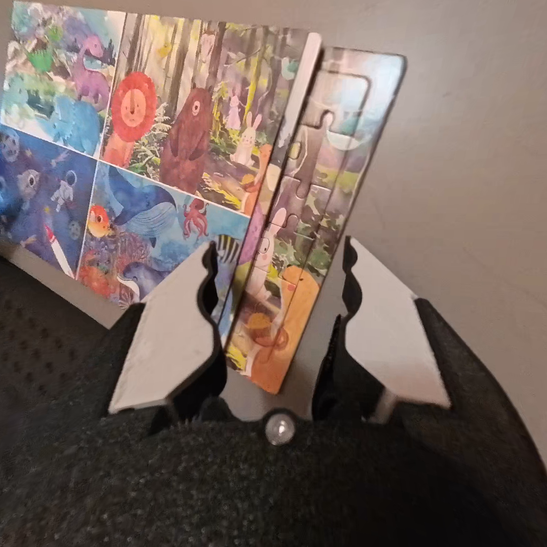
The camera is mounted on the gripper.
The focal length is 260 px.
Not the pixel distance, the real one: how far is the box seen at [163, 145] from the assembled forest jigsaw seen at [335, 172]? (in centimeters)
13.7 cm

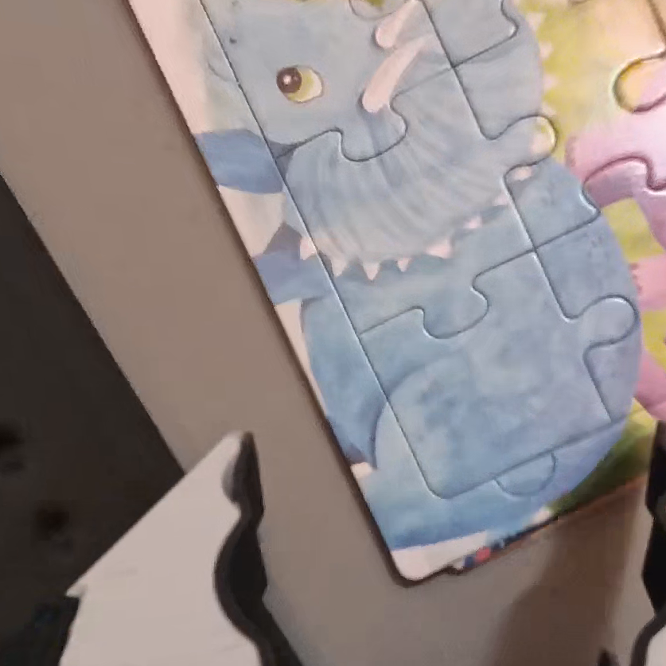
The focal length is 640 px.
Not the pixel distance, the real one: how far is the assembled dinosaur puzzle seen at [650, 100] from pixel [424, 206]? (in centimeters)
6.1 cm

